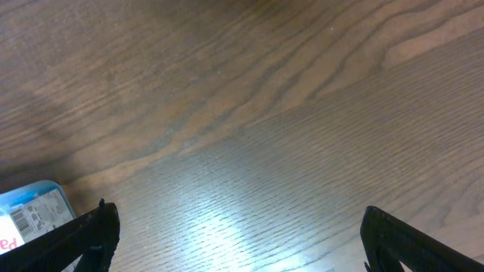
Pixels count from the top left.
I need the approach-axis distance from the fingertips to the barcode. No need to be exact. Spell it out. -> Three inches.
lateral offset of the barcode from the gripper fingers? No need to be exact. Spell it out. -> Left seven inches.
